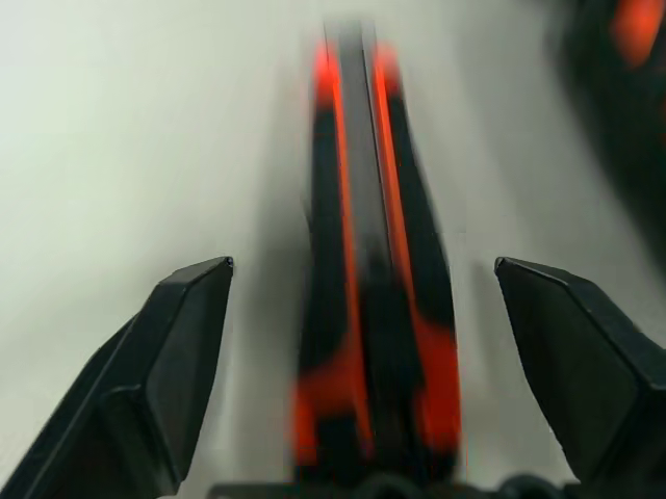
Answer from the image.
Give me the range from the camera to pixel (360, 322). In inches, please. 3.2 in
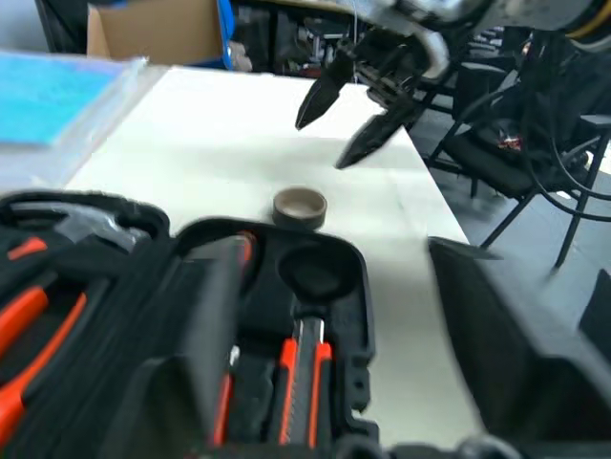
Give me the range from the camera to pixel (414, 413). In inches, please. 8.3 in
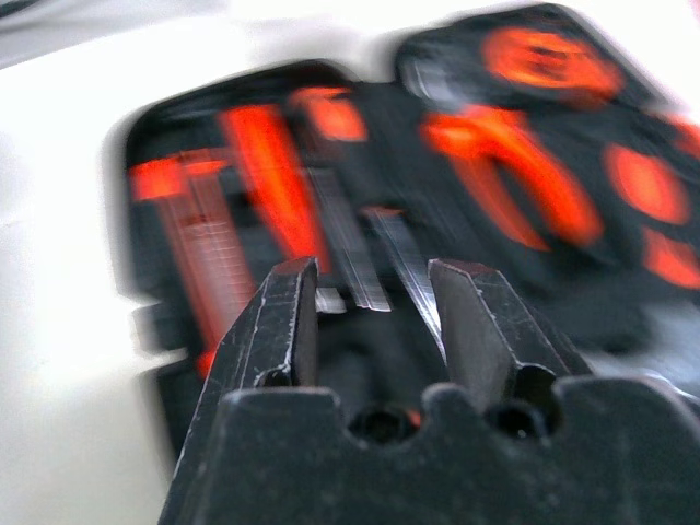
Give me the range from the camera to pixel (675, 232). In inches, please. 7.7 in
